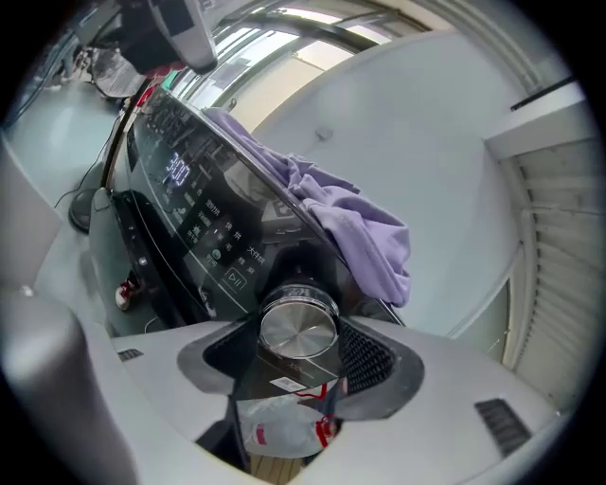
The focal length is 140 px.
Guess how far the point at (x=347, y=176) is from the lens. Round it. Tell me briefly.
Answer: 76 cm or so.
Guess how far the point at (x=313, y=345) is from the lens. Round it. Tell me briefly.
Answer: 10 cm or so.
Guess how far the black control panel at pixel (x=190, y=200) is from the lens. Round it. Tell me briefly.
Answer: 10 cm or so.
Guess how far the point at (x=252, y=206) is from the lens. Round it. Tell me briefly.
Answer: 10 cm or so.
